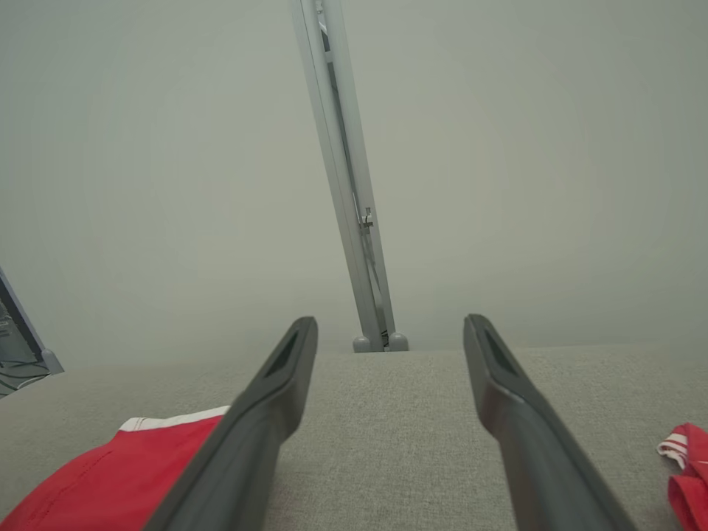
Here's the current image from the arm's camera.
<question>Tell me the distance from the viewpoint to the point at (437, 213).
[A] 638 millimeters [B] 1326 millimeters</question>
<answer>A</answer>
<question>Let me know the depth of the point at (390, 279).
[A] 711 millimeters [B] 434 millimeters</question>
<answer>A</answer>
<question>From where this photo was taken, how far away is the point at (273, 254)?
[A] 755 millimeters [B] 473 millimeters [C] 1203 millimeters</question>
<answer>A</answer>
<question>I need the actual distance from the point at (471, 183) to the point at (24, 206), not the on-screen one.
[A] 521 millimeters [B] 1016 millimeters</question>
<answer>B</answer>
